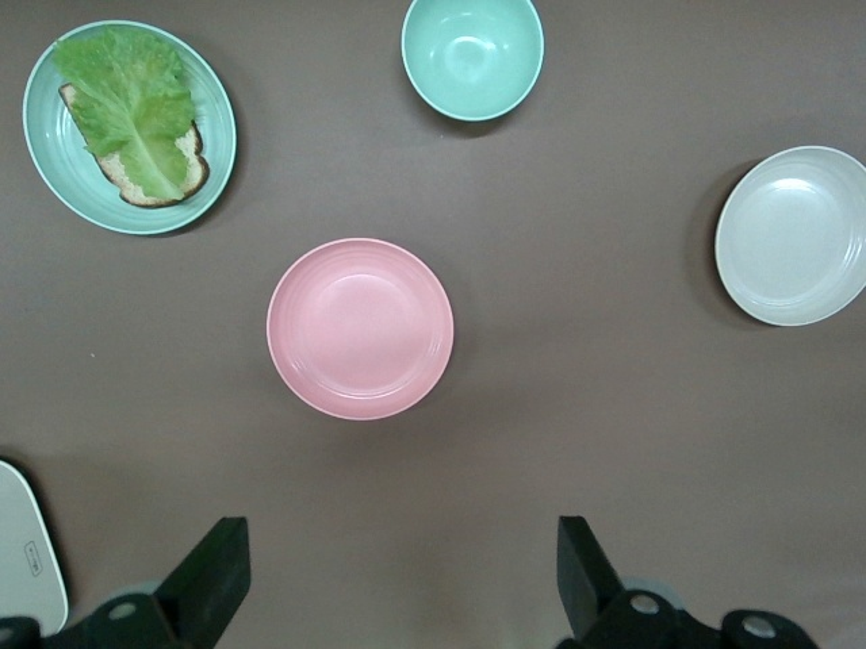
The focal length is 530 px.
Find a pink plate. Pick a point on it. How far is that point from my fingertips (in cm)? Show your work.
Where the fingertips would meet: pixel (404, 528), depth ≈ 16.4 cm
Pink plate: pixel (360, 330), depth ≈ 58.2 cm
Ahead = object depth - fingertip depth = 58.2 - 16.4 = 41.8 cm
Right of the fingertips ≈ -7.5 cm
Down from the fingertips ≈ -6.2 cm
Straight-line distance = sqrt(ahead^2 + right^2 + down^2) = sqrt(41.8^2 + (-7.5)^2 + (-6.2)^2) = 42.9 cm
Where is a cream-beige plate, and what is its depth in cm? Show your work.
Position in the image: (794, 235)
Edge pixels: (789, 149), (789, 326)
Size in the image = 326 - 149 = 177 px
Physical size ≈ 19.6 cm
Depth = focal length * physical size / size in the image = 530 * 19.6 / 177 = 58.7 cm
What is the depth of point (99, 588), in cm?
61.7
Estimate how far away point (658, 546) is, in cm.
65.4
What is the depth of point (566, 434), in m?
0.620
